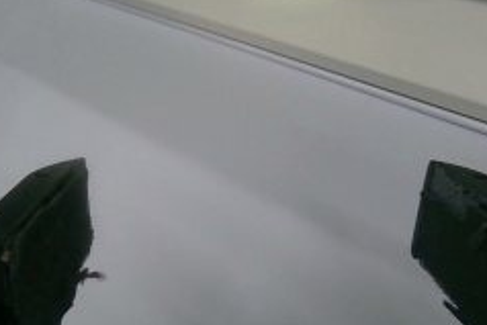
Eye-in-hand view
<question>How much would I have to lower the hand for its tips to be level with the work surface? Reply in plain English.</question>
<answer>I'd estimate 69 mm.</answer>
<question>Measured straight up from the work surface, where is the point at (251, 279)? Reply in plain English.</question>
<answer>Its height is 0 mm.</answer>
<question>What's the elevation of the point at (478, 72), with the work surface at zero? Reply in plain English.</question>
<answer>Its height is 16 mm.</answer>
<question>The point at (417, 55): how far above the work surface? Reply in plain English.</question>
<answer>Its height is 15 mm.</answer>
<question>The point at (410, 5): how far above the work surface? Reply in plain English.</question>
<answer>It's 16 mm up.</answer>
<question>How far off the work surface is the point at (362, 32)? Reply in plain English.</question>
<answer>Its height is 15 mm.</answer>
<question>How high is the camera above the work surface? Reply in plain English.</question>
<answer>It's 161 mm up.</answer>
